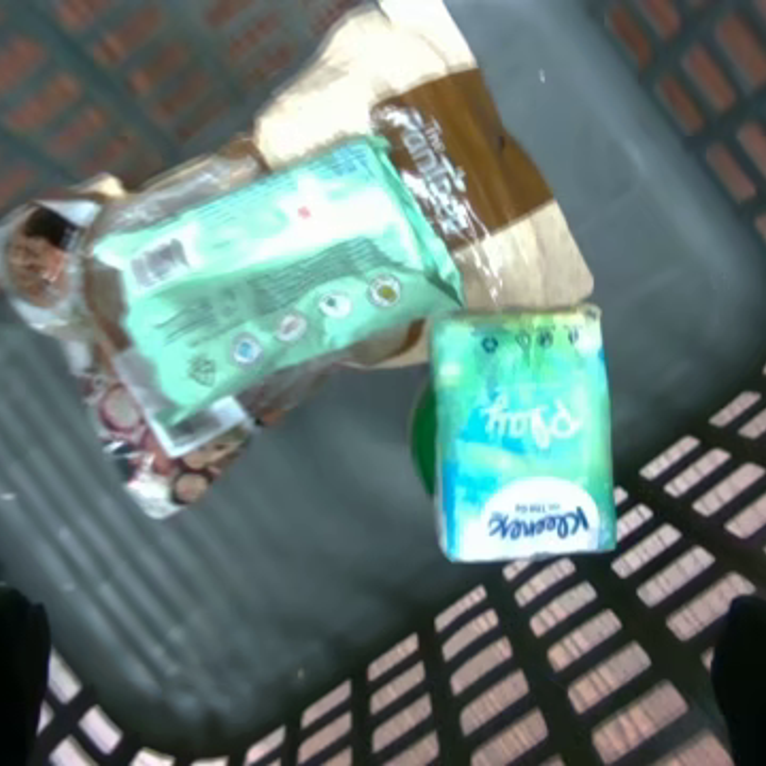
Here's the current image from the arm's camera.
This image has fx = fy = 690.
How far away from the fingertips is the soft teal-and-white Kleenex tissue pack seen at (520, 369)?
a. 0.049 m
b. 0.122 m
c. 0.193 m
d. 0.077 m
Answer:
b.
